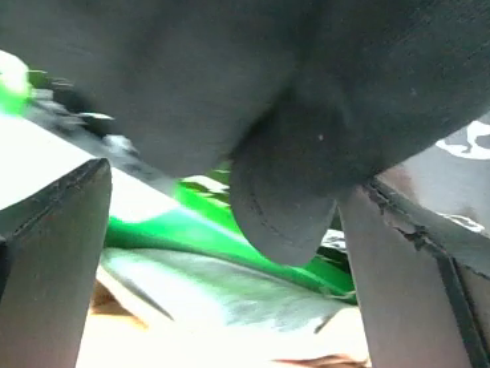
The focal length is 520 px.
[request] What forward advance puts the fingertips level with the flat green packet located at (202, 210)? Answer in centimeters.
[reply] About 2.9 centimeters
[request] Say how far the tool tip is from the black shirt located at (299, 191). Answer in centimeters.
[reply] About 2.5 centimeters
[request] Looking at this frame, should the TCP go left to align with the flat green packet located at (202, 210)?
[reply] Yes
